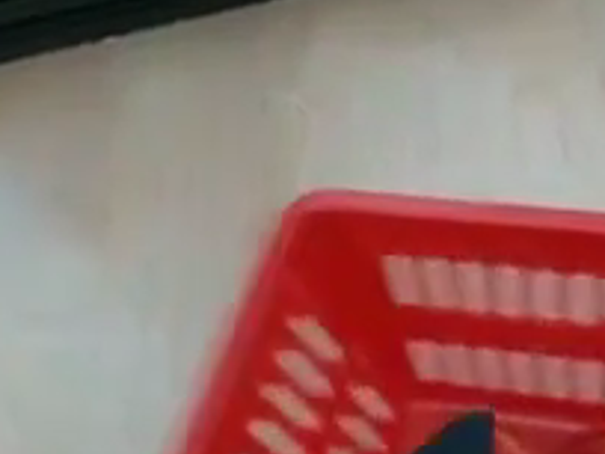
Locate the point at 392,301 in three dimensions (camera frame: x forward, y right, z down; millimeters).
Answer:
(190, 18, 15)

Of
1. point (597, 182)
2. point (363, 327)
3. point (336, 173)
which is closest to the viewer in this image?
point (363, 327)

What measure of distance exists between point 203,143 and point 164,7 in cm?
6.4

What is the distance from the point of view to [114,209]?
284 mm

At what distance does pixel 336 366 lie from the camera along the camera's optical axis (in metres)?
0.19

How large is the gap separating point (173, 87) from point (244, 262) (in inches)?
3.13

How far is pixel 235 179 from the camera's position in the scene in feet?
0.91

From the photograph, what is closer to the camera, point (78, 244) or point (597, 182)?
point (597, 182)

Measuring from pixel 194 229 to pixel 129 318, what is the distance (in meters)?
0.03

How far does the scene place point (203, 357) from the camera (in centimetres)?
24.0

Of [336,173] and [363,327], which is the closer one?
[363,327]

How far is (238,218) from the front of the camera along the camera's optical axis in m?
0.27

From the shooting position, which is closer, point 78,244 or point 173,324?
point 173,324

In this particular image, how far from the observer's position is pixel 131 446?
0.23m

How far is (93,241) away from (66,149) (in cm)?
4.1

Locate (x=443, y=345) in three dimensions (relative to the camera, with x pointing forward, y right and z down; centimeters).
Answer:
(19.3, 2.9, 2.4)

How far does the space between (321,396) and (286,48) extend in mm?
150

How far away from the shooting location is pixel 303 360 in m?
0.18

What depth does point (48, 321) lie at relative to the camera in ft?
0.86

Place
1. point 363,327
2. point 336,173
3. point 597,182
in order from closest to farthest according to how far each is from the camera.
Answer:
1. point 363,327
2. point 597,182
3. point 336,173

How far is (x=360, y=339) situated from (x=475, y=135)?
0.09 meters

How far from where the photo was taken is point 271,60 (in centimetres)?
30.6

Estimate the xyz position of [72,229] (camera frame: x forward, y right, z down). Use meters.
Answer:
(0.284, -0.060, 0.001)
